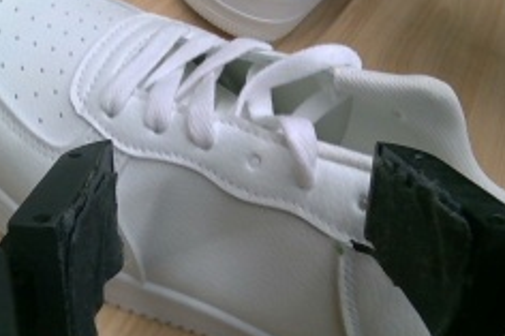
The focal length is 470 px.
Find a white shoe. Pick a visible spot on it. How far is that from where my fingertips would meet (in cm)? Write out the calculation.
Where the fingertips would meet: at (238, 177), depth ≈ 11.2 cm
White shoe: at (242, 125), depth ≈ 13.9 cm
Forward = object depth - fingertip depth = 13.9 - 11.2 = 2.7 cm
Right of the fingertips ≈ 0.4 cm
Down from the fingertips ≈ -1.5 cm
Distance = sqrt(forward^2 + right^2 + down^2) = sqrt(2.7^2 + 0.4^2 + (-1.5)^2) = 3.1 cm
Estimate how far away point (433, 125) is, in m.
0.146
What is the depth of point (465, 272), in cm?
7.3
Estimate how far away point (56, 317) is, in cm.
7.3
